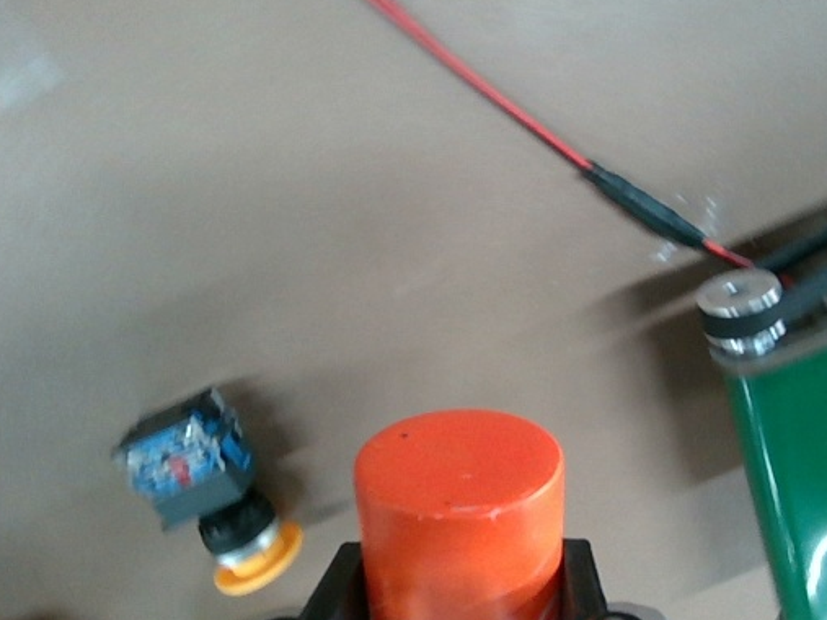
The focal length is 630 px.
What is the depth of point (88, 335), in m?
0.242
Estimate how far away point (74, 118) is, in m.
0.213
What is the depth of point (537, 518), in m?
0.126
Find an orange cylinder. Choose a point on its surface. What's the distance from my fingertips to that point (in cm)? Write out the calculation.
Where the fingertips would meet: at (466, 574), depth ≈ 16.4 cm
Orange cylinder: at (459, 487), depth ≈ 12.7 cm
Ahead = object depth - fingertip depth = 12.7 - 16.4 = -3.7 cm
Right of the fingertips ≈ 0.1 cm
Down from the fingertips ≈ -3.2 cm
Distance = √(ahead² + right² + down²) = √((-3.7)² + 0.1² + (-3.2)²) = 4.9 cm
